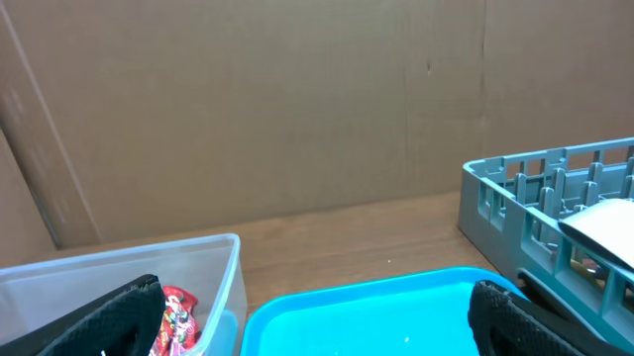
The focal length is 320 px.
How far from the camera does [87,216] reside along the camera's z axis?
660 millimetres

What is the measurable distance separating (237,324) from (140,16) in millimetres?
516

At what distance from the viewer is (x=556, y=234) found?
1.018 ft

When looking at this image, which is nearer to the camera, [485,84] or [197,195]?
[485,84]

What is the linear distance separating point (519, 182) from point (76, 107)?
769mm

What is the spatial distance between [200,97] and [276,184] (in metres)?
0.213

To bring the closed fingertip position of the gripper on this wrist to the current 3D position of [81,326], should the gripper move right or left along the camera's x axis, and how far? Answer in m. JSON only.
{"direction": "left", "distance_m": 0.046}

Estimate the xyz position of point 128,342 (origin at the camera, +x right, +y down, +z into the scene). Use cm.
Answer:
(-4.8, 4.2, 8.1)

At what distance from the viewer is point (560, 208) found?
486 millimetres

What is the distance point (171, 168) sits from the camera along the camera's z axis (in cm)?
62.4

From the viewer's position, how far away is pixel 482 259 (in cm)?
43.5

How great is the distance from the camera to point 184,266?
0.393 m

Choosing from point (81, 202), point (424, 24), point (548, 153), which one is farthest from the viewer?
point (81, 202)

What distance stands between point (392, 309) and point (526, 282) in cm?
14.9

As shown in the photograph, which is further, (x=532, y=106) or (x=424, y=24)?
(x=532, y=106)

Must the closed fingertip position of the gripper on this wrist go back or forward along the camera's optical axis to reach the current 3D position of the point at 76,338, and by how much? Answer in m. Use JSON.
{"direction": "back", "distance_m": 0.033}

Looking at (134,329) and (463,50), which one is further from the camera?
(463,50)

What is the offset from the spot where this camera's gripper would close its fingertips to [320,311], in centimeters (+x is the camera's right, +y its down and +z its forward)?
(0.4, 12.5, 28.7)

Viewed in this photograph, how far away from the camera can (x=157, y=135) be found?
0.603m

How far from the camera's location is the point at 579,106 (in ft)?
1.974

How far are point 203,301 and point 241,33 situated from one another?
42.6 centimetres

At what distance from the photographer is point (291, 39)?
0.548 metres

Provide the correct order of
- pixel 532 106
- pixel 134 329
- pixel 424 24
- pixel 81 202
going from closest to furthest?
pixel 134 329 → pixel 424 24 → pixel 532 106 → pixel 81 202

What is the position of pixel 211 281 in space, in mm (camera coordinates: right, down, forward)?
(-133, 128, 400)

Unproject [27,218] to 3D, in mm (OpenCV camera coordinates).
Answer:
(-583, 78, 639)

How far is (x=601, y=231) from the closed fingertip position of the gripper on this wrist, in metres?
0.284

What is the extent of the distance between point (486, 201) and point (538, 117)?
301 millimetres
